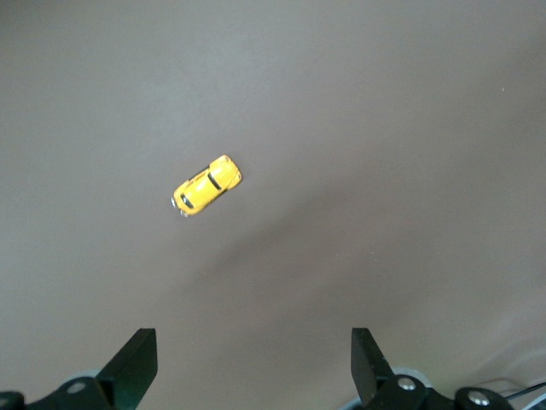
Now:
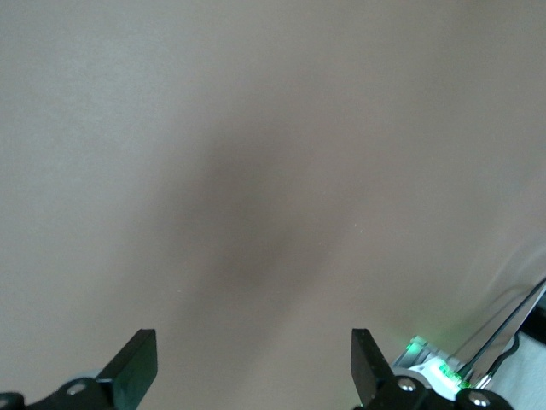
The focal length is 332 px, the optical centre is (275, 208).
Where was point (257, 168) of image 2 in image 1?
[310, 173]
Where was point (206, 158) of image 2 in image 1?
[276, 152]
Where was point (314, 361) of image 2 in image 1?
[298, 353]
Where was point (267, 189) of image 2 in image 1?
[312, 192]
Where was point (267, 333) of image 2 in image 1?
[270, 309]
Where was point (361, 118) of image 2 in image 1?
[405, 165]
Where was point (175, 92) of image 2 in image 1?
[272, 98]
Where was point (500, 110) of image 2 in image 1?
[534, 203]
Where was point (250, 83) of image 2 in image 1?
[327, 109]
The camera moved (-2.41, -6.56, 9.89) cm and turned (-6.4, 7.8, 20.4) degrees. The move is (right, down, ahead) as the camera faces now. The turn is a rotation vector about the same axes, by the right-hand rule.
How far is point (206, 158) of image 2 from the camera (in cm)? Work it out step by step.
In image 1: (276, 152)
Lens distortion: small
Corrected for the turn = (276, 152) rotated by (6.4, -7.8, -20.4) degrees = (204, 124)
Shift in y = 124 - 158 = -34 px
Pixels from centre = 124 - 208 = -84 px
Depth = (focal length × move down - pixels from centre × move ahead) / shift = (332 × (-6.56) - (-84) × 9.89) / (-34) = (-2177.92 - (-830.76)) / (-34) = -1347.16 / (-34) = 39.6 cm
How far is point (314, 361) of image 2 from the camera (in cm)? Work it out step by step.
In image 1: (298, 353)
Lens distortion: small
Corrected for the turn = (298, 353) rotated by (6.4, -7.8, -20.4) degrees = (294, 302)
Shift in y = 302 - 361 = -59 px
Pixels from centre = 302 - 208 = 94 px
Depth = (focal length × move down - pixels from centre × move ahead) / shift = (332 × (-6.56) - 94 × 9.89) / (-59) = (-2177.92 - 929.66) / (-59) = -3107.58 / (-59) = 52.7 cm
